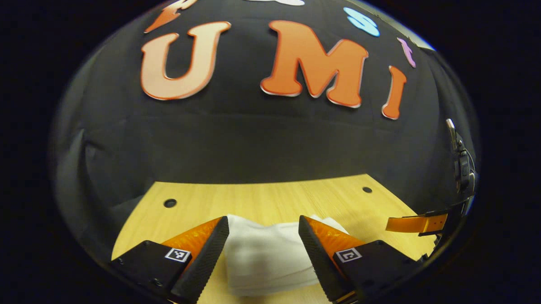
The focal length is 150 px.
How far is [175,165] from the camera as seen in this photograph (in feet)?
1.225

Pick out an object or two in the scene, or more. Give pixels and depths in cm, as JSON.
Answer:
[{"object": "white trousers", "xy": [266, 258], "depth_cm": 21.5}, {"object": "wooden table", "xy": [264, 200], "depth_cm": 43.5}]

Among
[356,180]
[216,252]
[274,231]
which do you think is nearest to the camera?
[216,252]

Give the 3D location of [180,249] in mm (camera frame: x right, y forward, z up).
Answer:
(-55, 57, -69)

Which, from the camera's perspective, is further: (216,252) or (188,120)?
(188,120)

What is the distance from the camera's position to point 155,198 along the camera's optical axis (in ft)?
1.261

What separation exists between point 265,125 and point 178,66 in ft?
0.973

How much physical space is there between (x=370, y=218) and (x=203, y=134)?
0.572 m

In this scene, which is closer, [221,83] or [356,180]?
[221,83]

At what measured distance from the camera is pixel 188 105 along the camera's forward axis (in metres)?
0.307

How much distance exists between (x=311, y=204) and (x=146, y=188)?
0.596 metres

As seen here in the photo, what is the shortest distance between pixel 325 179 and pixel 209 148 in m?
0.458

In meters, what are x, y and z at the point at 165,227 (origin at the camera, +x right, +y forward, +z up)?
(-0.293, 0.274, -0.240)

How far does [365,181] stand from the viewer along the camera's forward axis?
0.551 meters

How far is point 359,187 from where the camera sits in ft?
1.665

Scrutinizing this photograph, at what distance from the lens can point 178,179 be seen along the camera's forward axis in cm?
40.5

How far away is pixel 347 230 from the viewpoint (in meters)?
0.298

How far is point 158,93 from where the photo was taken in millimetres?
264
